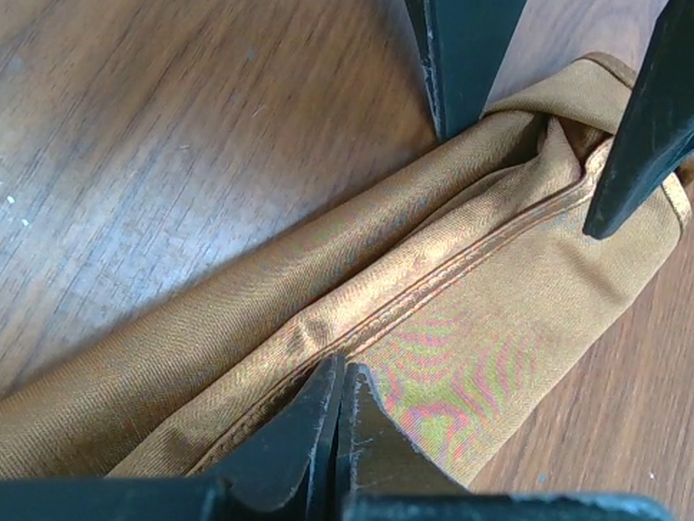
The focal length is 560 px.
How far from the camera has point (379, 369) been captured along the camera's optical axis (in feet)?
0.508

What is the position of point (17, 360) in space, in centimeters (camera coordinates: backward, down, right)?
(-12.0, 2.1, -7.0)

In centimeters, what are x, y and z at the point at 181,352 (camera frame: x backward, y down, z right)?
(-13.1, 2.1, -3.8)

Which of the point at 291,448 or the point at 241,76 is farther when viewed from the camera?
the point at 241,76

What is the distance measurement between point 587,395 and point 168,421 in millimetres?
161

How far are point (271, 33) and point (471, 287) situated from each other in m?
0.092

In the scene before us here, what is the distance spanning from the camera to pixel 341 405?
109 mm

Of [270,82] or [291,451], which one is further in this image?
[270,82]

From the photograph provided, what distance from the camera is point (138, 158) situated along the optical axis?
13.7 cm

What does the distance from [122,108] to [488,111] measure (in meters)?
0.112

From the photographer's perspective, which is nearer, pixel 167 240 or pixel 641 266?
pixel 167 240

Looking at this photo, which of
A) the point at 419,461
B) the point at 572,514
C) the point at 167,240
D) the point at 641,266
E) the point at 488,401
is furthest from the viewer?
the point at 641,266

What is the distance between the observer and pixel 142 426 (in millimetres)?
127

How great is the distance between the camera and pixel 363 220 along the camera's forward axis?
0.155 metres

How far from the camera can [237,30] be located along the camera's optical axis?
15.2 centimetres

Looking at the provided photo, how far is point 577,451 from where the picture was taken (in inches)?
8.17

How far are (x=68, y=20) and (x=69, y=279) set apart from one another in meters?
0.059

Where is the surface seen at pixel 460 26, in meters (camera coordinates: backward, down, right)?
(-0.151, -0.063, 0.031)

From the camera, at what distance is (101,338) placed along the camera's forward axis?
129 mm

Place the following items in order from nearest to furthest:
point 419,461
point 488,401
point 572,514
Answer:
point 572,514, point 419,461, point 488,401

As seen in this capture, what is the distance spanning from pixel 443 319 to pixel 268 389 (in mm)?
57

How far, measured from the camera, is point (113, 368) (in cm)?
12.4

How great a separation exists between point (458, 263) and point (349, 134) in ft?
0.164
